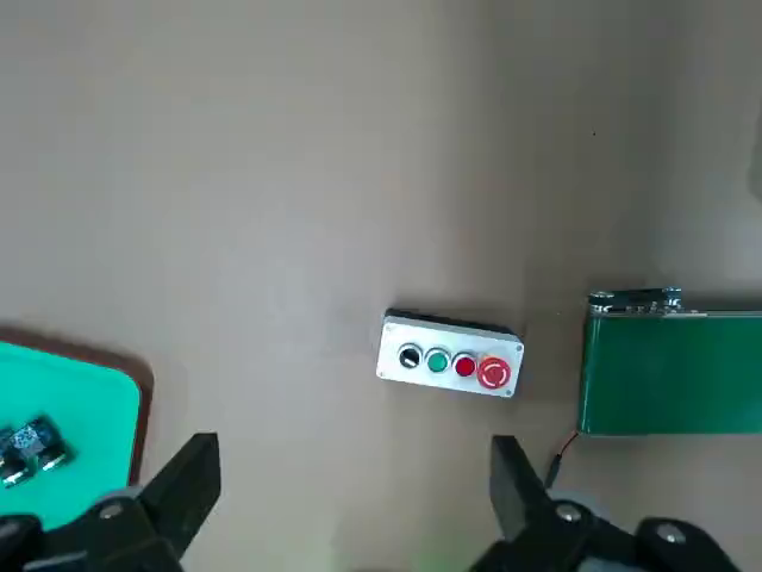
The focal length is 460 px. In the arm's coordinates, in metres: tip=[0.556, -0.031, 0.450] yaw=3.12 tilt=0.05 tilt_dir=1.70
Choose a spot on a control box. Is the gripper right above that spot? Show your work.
Control box: at (424, 350)
Where the gripper would land: (379, 268)
Error right in the picture ≈ 0.055 m
Error up in the picture ≈ -0.090 m
Picture right, in the arm's axes = (cos(yaw), sin(yaw)) = (cos(3.12), sin(3.12)) = (-1.000, 0.022)
Picture up, in the arm's axes = (-sin(yaw), cos(yaw)) = (-0.022, -1.000)
Move = error right * picture right + error up * picture up = 0.055 * (-1.000, 0.022) + (-0.090) * (-0.022, -1.000) = (-0.053, 0.091) m
Target = tip + move = (0.556, -0.031) + (-0.053, 0.091) = (0.503, 0.060) m
Length of the move = sqrt((-0.053)^2 + 0.091^2) = 0.105 m
Lined up (within 0.02 m)? 0.105 >= 0.02, so no
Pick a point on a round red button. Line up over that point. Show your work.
Round red button: at (493, 370)
Where the gripper would land: (379, 268)
Error right in the picture ≈ 0.133 m
Error up in the picture ≈ -0.107 m
Picture right, in the arm's axes = (cos(yaw), sin(yaw)) = (cos(3.12), sin(3.12)) = (-1.000, 0.022)
Picture up, in the arm's axes = (-sin(yaw), cos(yaw)) = (-0.022, -1.000)
Move = error right * picture right + error up * picture up = 0.133 * (-1.000, 0.022) + (-0.107) * (-0.022, -1.000) = (-0.131, 0.110) m
Target = tip + move = (0.556, -0.031) + (-0.131, 0.110) = (0.425, 0.079) m
Length of the move = sqrt((-0.131)^2 + 0.110^2) = 0.171 m
Lined up to begin with (within 0.02 m)? 0.171 >= 0.02, so no
